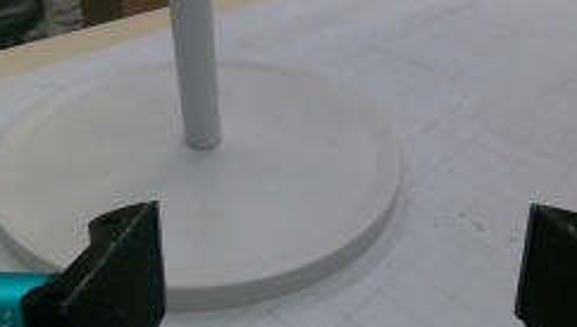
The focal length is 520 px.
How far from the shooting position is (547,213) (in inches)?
3.84

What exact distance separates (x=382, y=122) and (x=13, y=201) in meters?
0.199

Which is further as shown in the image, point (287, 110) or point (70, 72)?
point (70, 72)

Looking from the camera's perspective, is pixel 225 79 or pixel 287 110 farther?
pixel 225 79

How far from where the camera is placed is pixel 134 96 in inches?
12.57

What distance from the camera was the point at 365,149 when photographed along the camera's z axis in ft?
0.926

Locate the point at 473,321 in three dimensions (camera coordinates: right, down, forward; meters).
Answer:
(0.074, 0.063, 0.201)

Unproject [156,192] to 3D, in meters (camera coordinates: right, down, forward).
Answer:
(-0.062, 0.014, 0.245)

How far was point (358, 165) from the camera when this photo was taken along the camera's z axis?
10.59 inches

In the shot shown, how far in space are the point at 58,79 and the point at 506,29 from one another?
384mm

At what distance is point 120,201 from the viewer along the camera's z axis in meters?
0.237

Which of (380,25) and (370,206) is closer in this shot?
(370,206)

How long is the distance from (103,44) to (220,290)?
0.936 ft

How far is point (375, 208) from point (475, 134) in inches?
4.64

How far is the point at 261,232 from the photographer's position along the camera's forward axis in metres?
0.223

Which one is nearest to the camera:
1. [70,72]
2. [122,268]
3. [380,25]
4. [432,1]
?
[122,268]

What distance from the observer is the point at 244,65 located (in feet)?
1.180

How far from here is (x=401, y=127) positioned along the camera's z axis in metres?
0.325

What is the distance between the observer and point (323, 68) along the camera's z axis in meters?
0.393

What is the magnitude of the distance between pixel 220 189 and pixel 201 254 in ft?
0.146

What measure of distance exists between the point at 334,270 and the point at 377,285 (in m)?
0.019

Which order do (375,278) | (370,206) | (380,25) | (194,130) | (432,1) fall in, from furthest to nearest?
(432,1) → (380,25) → (194,130) → (370,206) → (375,278)

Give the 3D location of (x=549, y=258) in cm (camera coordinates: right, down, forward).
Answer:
(4.9, 1.8, 9.5)
